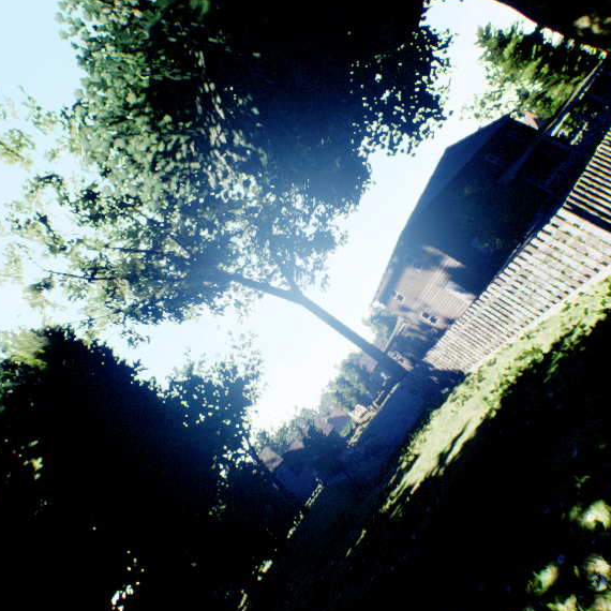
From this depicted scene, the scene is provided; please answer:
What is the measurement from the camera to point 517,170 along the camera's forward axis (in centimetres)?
2695

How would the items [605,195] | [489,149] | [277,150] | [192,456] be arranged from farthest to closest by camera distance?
1. [489,149]
2. [192,456]
3. [277,150]
4. [605,195]

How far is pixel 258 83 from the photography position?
13250mm

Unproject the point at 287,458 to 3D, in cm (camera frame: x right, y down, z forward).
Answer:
(-311, 2784, 6309)

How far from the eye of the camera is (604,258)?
5.93 meters

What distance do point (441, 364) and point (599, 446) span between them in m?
8.37

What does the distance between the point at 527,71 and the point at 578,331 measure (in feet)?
134

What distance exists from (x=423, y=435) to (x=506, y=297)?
4.95 m

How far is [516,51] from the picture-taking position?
33.1 metres

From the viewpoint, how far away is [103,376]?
2694 centimetres

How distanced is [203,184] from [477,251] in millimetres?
19400

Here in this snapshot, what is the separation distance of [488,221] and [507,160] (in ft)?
45.5

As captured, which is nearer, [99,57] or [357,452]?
[99,57]

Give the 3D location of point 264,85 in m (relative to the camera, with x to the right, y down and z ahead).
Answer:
(-1.88, -10.20, 15.73)

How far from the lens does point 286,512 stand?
22.8 meters

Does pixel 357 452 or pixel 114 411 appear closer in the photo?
pixel 357 452

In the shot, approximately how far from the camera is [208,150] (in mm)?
13582

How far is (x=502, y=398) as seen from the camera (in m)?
6.48

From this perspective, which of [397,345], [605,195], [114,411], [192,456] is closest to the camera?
[605,195]

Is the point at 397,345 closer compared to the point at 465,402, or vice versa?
the point at 465,402

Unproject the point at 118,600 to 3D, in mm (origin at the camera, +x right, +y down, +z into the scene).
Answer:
(-5510, 8730, 10402)

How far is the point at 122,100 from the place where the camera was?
1066 centimetres

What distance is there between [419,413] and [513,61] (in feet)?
128
